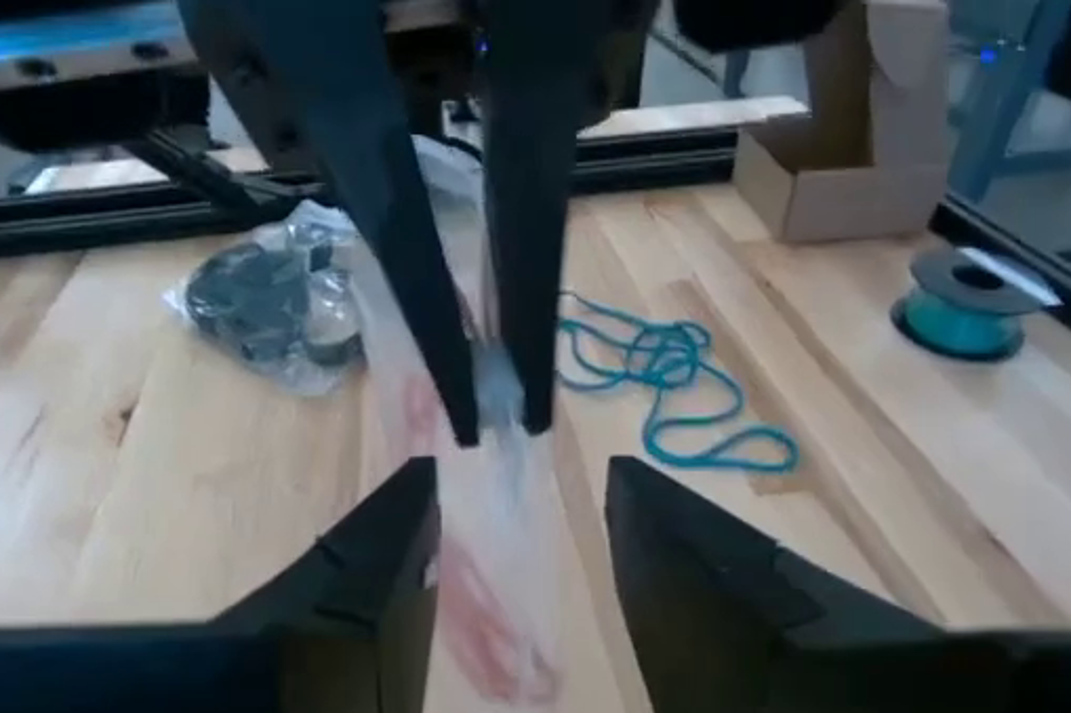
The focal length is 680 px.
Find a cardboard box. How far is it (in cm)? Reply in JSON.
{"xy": [857, 202], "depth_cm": 46.2}
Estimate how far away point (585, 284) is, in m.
0.455
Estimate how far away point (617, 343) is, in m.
0.402
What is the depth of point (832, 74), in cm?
46.9
